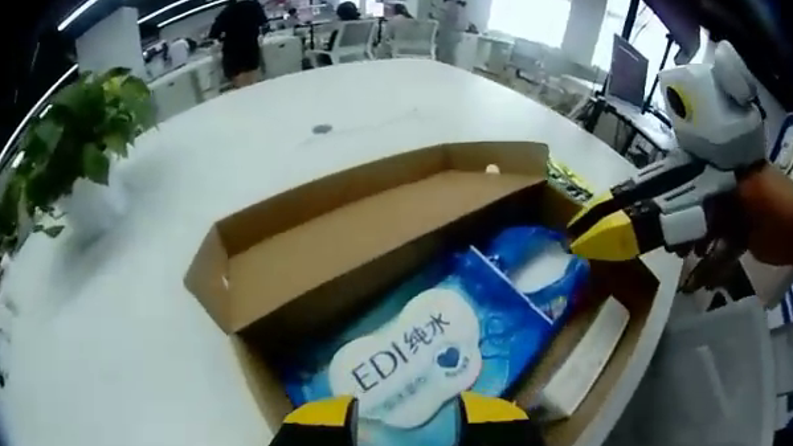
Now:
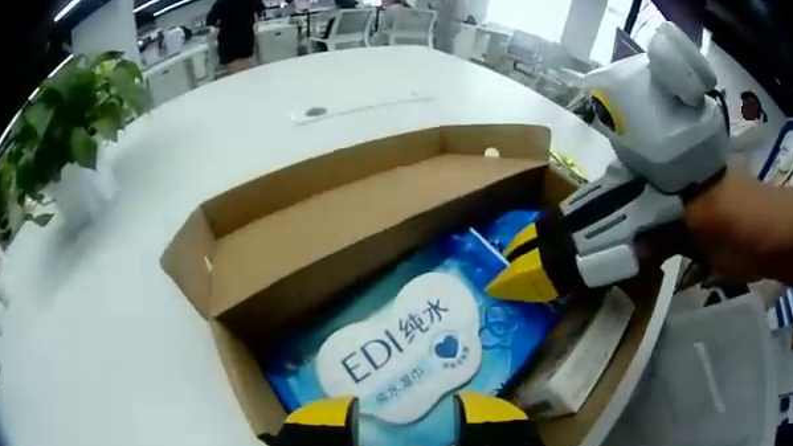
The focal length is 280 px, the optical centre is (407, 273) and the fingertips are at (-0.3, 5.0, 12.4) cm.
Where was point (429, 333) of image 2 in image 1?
[432, 345]
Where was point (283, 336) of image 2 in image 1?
[297, 349]
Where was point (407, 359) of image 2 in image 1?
[411, 369]
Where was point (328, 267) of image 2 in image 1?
[339, 285]
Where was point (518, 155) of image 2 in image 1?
[517, 171]
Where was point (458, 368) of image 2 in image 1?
[459, 377]
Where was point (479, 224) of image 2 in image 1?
[480, 241]
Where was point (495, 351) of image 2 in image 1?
[494, 361]
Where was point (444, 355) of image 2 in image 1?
[446, 365]
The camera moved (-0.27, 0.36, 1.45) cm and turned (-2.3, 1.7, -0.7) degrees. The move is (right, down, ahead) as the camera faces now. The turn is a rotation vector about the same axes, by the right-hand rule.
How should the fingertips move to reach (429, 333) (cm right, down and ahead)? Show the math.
In image 1: (432, 345)
Lens distortion: small
Without the rotation = (432, 345) rotated by (2.3, -1.7, 0.7) degrees = (423, 333)
Shift in x = 423 − 429 = -6 px, too small to triangulate
Estimated depth ≈ 17.0 cm
Right of the camera = (x − centre x) × depth / focal length = (429 − 407) × 17.0 / 280 = 1.3 cm
Down from the camera = (y − centre y) × depth / focal length = (333 − 273) × 17.0 / 280 = 3.6 cm
From the fingertips = (right, down, depth) − fingertips = (1.3, 3.6, 17.0) − (-0.3, 5.0, 12.4) = (1.6, -1.4, 4.6) cm
Would closing now pinch that exact spot? no
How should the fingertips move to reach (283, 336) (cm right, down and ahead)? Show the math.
In image 1: (297, 349)
Lens distortion: small
Without the rotation = (297, 349) rotated by (2.3, -1.7, 0.7) degrees = (288, 337)
Shift in x = 288 − 283 = 5 px, too small to triangulate
Estimated depth ≈ 15.9 cm
Right of the camera ≈ -7.7 cm
Down from the camera ≈ 3.9 cm
From the fingertips = (right, down, depth) − fingertips = (-7.7, 3.9, 15.9) − (-0.3, 5.0, 12.4) = (-7.4, -1.1, 3.5) cm
Would closing now pinch that exact spot? no
